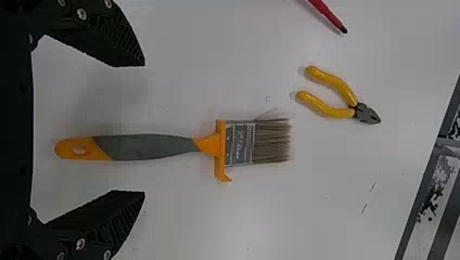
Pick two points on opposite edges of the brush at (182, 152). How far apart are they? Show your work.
Physical size ≈ 22.1 cm
Opposite edges: (59, 157), (289, 148)
Size in the image = √((289 - 59)² + (157 - 148)²) = 230 px
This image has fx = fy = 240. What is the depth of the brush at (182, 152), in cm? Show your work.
Distance from the camera = focal length × physical size / size in the image = 240 × 22.1 / 230 = 23.1 cm
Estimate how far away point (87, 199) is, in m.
0.21
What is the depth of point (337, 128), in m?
0.32
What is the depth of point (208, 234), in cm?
26.5
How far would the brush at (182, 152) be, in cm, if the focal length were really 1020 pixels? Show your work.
Distance from the camera = focal length × physical size / size in the image = 1020 × 22.1 / 230 = 98.0 cm
